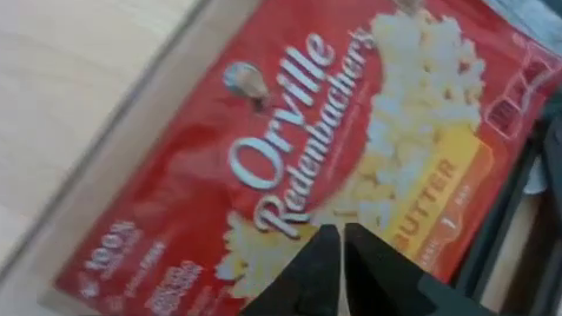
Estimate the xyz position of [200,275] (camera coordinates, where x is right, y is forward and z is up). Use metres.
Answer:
(-0.027, 0.130, -0.040)

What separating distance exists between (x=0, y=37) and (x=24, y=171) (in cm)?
5.5

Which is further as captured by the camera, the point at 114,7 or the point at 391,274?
the point at 114,7

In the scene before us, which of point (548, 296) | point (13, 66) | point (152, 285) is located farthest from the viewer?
point (548, 296)

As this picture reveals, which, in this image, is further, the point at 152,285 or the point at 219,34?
the point at 219,34

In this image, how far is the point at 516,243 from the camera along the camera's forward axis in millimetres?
211

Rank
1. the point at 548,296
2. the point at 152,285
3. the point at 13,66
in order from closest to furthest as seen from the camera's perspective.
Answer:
the point at 152,285 < the point at 13,66 < the point at 548,296

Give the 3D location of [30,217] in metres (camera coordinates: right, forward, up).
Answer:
(-0.102, 0.159, -0.024)

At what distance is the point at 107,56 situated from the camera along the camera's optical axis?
172mm

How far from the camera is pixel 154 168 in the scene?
0.426 ft

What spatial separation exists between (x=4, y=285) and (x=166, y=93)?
101 mm

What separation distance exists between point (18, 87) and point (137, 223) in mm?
86

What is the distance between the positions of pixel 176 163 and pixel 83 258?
4.2 cm

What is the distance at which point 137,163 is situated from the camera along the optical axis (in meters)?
0.17

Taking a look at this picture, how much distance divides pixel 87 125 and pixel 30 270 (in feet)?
0.21

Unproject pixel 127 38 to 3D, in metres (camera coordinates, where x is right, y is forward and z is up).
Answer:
(-0.067, 0.175, 0.053)

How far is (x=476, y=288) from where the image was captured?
19.2 cm

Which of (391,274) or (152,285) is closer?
(391,274)

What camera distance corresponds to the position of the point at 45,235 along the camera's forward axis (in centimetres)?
16.0

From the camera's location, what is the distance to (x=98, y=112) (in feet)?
0.55

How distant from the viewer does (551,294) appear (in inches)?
8.01

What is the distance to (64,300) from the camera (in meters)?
0.16
